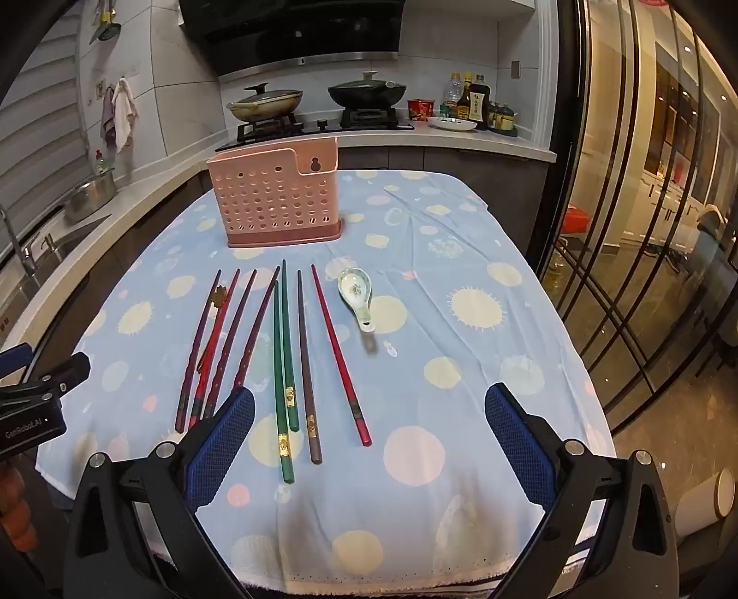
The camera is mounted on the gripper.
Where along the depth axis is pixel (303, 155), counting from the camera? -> 0.375 m.
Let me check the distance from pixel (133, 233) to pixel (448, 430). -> 0.806 m.
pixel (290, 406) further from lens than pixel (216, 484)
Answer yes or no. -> Yes.
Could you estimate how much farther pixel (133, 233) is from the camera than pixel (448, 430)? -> 0.322 m.
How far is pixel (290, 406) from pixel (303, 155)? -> 0.348 m.
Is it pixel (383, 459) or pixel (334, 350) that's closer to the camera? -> Pixel (383, 459).
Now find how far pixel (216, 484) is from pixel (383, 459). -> 0.148 m.
